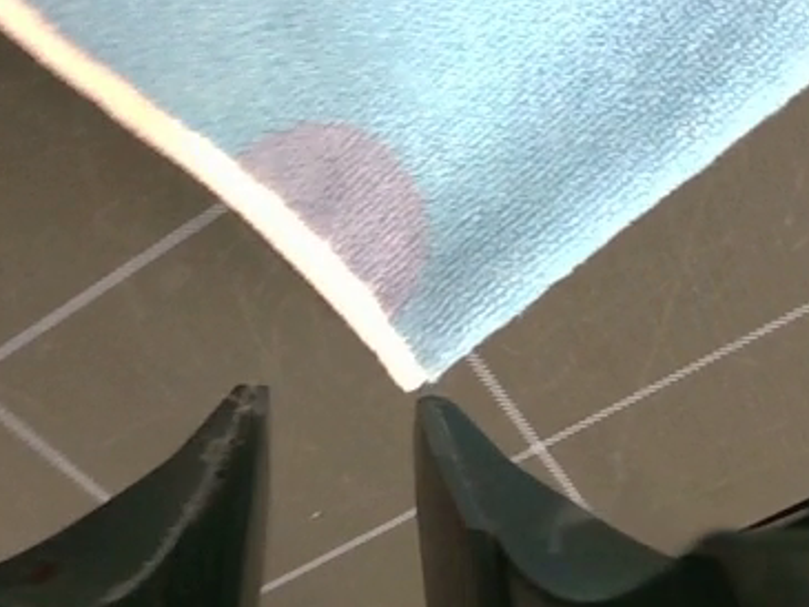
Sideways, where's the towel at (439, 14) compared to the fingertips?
right by 18 mm

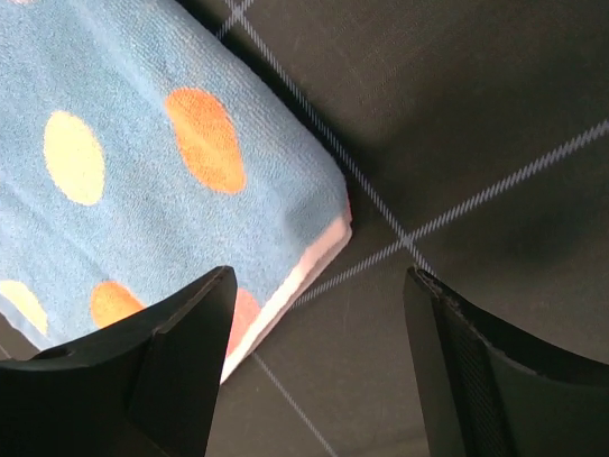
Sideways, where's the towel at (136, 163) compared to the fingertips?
left by 86 mm

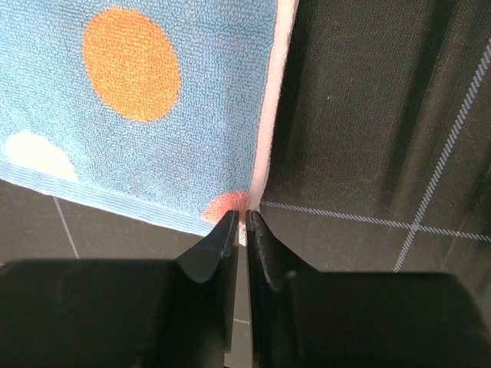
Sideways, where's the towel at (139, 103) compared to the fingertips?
left by 48 mm

